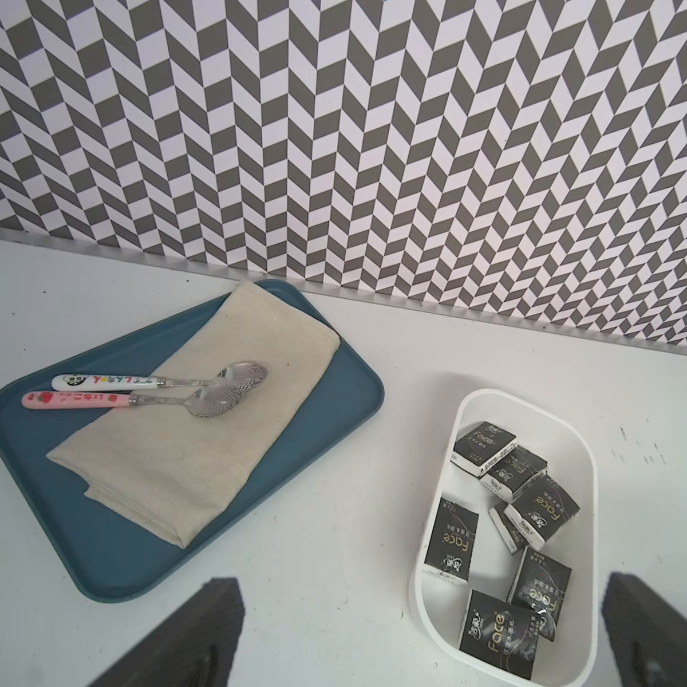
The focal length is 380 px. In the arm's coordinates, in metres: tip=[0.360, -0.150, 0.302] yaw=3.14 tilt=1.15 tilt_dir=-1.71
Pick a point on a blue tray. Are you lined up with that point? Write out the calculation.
Blue tray: pixel (114, 556)
Spot straight below the gripper: (290, 642)
Error right in the picture ≈ -0.152 m
Error up in the picture ≈ 0.054 m
Picture right, in the arm's axes = (cos(yaw), sin(yaw)) = (cos(3.14), sin(3.14)) = (-1.000, 0.002)
Picture up, in the arm's axes = (-sin(yaw), cos(yaw)) = (-0.002, -1.000)
Move = error right × picture right + error up × picture up = -0.152 × (-1.000, 0.002) + 0.054 × (-0.002, -1.000) = (0.152, -0.054) m
Target = tip + move = (0.360, -0.150) + (0.152, -0.054) = (0.512, -0.204) m
Length of the move = √(0.152² + (-0.054)²) = 0.161 m
Lined up (within 0.02 m)? 0.161 ≥ 0.02, so no
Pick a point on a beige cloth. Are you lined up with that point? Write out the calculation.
Beige cloth: pixel (163, 464)
Spot straight below the gripper: (290, 642)
Error right in the picture ≈ -0.135 m
Error up in the picture ≈ 0.126 m
Picture right, in the arm's axes = (cos(yaw), sin(yaw)) = (cos(3.14), sin(3.14)) = (-1.000, 0.002)
Picture up, in the arm's axes = (-sin(yaw), cos(yaw)) = (-0.002, -1.000)
Move = error right × picture right + error up × picture up = -0.135 × (-1.000, 0.002) + 0.126 × (-0.002, -1.000) = (0.135, -0.126) m
Target = tip + move = (0.360, -0.150) + (0.135, -0.126) = (0.495, -0.276) m
Length of the move = √(0.135² + (-0.126)²) = 0.185 m
Lined up (within 0.02 m)? 0.185 ≥ 0.02, so no
